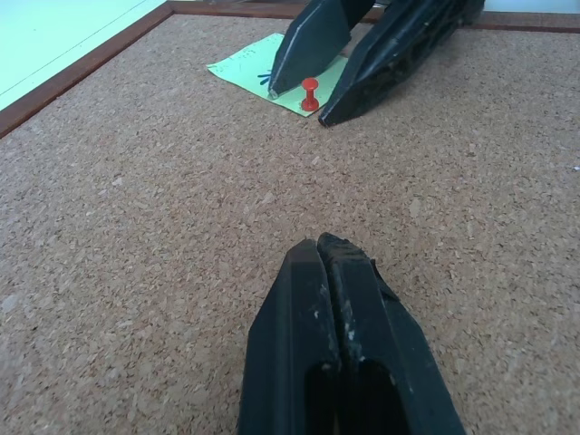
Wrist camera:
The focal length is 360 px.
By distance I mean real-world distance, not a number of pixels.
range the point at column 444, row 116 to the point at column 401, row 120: 1.7 cm
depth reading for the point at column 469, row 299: 9.3 cm
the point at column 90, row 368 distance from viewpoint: 9.0 cm
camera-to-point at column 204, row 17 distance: 23.9 cm
